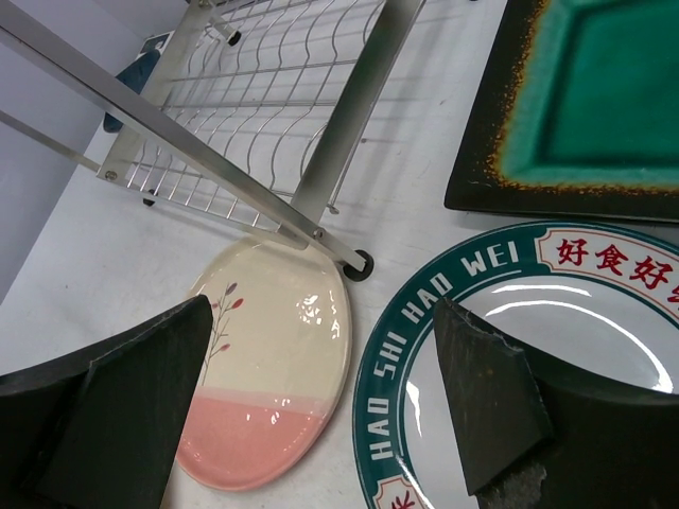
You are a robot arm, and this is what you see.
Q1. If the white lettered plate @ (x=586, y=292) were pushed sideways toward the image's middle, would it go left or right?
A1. Left

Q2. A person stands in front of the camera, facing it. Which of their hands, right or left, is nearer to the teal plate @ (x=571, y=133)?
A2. Left

